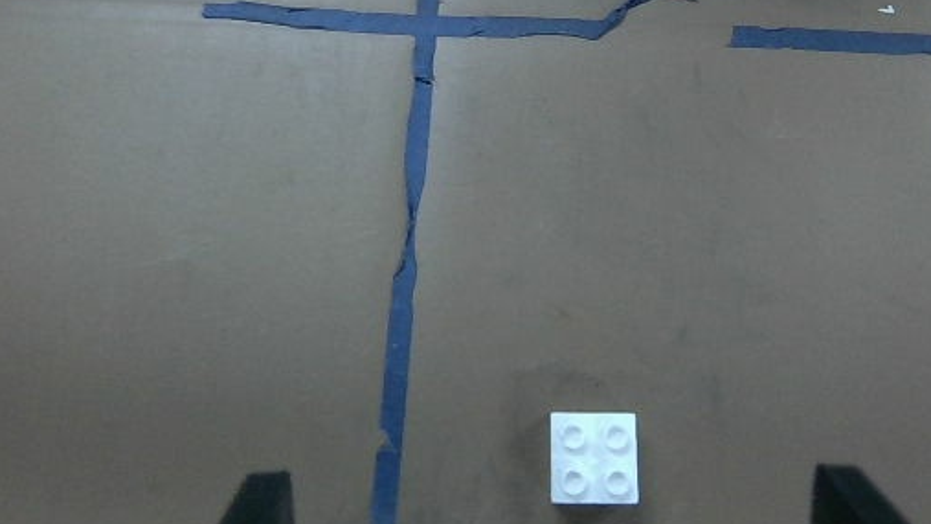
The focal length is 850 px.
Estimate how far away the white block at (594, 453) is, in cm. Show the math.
Physical span: about 3.1 cm
Opposite edges: (594, 414), (594, 502)
Span in the image = 502 - 414 = 88 px
Depth = focal length * physical span / span in the image = 850 * 3.1 / 88 = 29.9 cm
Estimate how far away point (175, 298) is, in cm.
35.4
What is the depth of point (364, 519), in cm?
32.9
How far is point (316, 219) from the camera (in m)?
0.360
